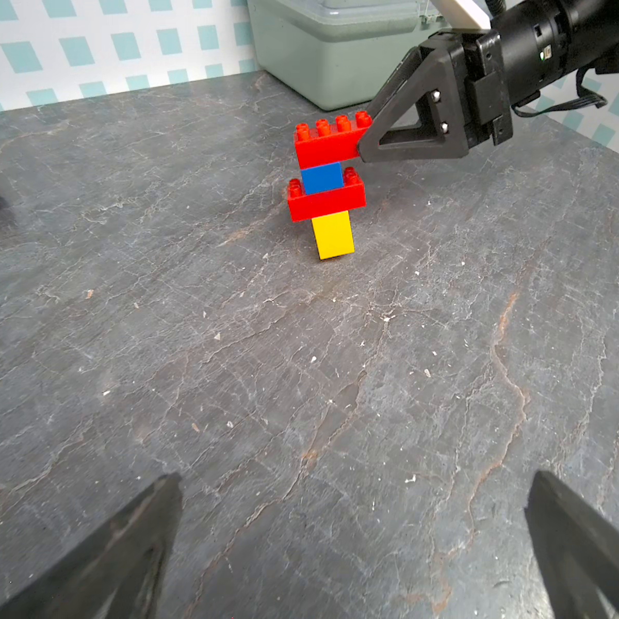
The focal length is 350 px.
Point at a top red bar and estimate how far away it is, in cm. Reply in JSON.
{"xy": [325, 145], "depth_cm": 26.7}
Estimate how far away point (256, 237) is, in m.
0.337
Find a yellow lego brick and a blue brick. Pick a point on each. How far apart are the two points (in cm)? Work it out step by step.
Yellow lego brick: pixel (333, 233), depth ≈ 31.5 cm
Blue brick: pixel (323, 178), depth ≈ 28.5 cm
Offset across the image ≈ 3.8 cm
Depth offset = 31.5 - 28.5 = 3.0 cm
Total distance = √(offset across the image² + depth offset²) = √(3.8² + 3.0²) = 4.8 cm
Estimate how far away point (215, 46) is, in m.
0.558
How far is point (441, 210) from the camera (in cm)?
39.5
